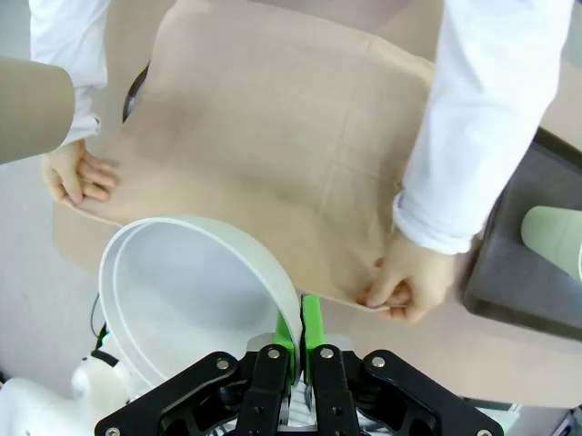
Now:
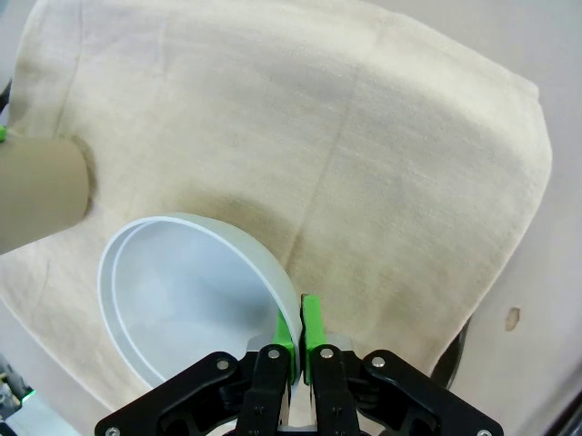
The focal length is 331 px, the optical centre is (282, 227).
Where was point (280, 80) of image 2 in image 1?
[346, 65]
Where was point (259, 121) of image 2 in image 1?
[339, 82]
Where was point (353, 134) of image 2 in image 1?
[379, 84]
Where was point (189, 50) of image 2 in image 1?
[299, 52]
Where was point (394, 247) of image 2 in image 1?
[401, 124]
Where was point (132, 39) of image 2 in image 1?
[261, 45]
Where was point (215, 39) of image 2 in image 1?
[312, 48]
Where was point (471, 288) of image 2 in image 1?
hidden
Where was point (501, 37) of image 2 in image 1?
[431, 41]
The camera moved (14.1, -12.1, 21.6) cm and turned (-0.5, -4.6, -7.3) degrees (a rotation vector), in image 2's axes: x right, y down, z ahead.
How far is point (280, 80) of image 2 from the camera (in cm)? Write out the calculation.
Match in image 1: (346, 65)
Lens distortion: too large to triangulate
Estimated depth: about 16.4 cm
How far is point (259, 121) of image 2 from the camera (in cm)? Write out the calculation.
Match in image 1: (339, 82)
Lens distortion: too large to triangulate
Estimated depth: about 17.3 cm
